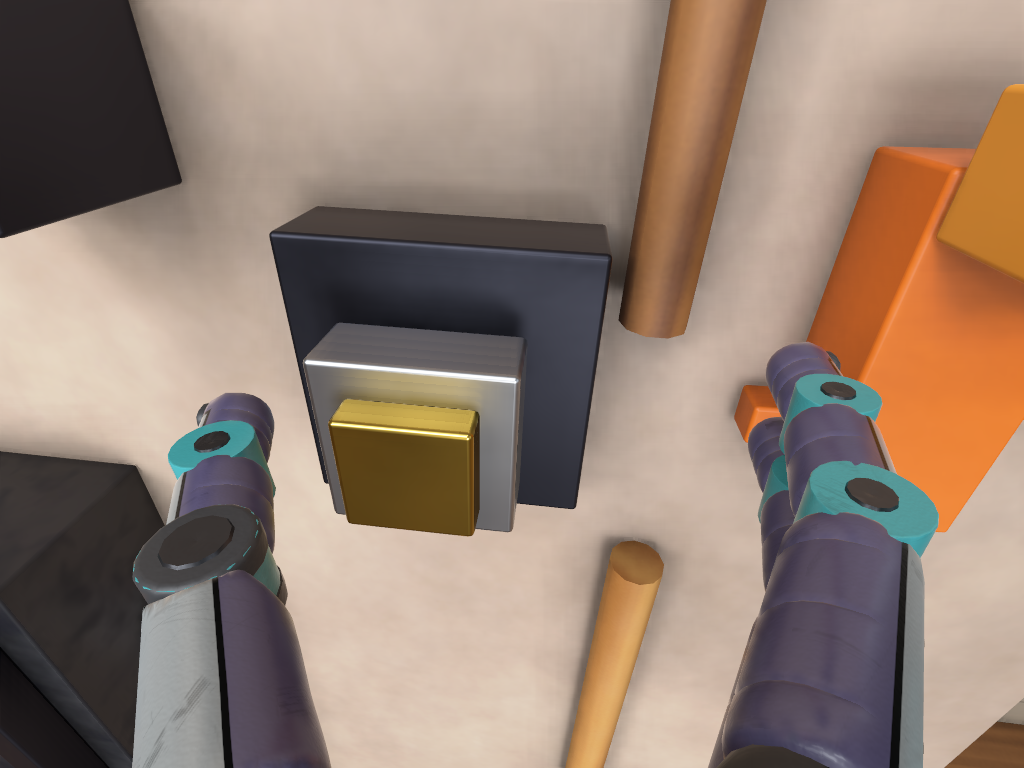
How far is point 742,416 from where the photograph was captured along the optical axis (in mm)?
230

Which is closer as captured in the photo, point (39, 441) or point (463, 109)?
point (463, 109)

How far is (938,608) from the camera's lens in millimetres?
298

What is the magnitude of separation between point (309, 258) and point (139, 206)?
102 millimetres

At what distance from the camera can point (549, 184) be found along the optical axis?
7.70 inches

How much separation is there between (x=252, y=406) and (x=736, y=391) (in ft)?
0.667

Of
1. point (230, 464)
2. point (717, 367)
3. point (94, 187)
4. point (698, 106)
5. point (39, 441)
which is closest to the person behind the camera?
point (230, 464)

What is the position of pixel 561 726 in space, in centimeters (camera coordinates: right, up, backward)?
(4.1, -28.6, -42.2)

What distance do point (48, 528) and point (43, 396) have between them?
75 millimetres

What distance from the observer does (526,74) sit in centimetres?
17.7

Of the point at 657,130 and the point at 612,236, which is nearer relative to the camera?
the point at 657,130

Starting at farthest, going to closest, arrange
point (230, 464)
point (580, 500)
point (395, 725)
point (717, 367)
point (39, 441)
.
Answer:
point (395, 725)
point (39, 441)
point (580, 500)
point (717, 367)
point (230, 464)

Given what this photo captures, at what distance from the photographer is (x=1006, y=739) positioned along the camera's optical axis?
153.7cm

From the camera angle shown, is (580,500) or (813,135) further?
(580,500)

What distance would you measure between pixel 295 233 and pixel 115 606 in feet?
0.892

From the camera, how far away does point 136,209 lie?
219 mm

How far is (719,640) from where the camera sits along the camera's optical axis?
337 millimetres

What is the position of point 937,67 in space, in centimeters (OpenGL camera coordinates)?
(13.8, 10.2, -16.4)

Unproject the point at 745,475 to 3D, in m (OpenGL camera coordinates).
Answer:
(0.120, -0.047, -0.261)

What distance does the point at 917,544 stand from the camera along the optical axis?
0.062 m

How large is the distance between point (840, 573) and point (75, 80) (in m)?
0.235

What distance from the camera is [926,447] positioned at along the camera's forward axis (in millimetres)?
188

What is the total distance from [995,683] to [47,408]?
2.000 ft
